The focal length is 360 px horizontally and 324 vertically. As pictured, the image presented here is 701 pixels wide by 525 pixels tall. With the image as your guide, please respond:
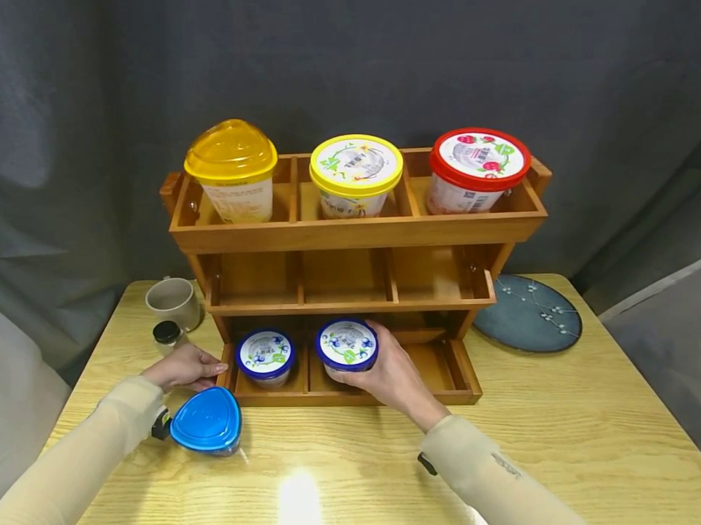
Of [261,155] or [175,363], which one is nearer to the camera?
[261,155]

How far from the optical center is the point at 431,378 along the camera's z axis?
66.8 cm

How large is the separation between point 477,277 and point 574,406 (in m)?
0.307

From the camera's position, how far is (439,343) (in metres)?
0.688

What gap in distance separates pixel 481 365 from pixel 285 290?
0.388 metres

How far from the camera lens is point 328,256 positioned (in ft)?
1.831

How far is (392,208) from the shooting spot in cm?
45.3

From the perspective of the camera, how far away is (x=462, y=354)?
63.8cm

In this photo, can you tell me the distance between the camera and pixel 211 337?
2.381ft

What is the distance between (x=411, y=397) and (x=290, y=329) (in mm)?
271

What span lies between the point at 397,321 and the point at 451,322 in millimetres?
118

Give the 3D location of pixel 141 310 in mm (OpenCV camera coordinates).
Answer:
(-453, 116, 722)

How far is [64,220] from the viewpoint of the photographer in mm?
464

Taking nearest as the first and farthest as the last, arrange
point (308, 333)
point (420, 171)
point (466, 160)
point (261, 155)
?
point (261, 155) < point (466, 160) < point (420, 171) < point (308, 333)

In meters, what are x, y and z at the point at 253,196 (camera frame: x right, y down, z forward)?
(-0.104, -0.079, 0.371)

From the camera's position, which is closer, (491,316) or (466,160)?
(466,160)

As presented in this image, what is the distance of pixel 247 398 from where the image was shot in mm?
569

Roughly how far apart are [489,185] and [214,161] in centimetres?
27.4

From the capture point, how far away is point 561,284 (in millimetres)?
822

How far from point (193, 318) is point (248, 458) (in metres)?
0.301

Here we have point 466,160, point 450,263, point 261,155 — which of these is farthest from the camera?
point 450,263

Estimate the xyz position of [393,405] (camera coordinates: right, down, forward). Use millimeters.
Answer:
(53, 204, 470)
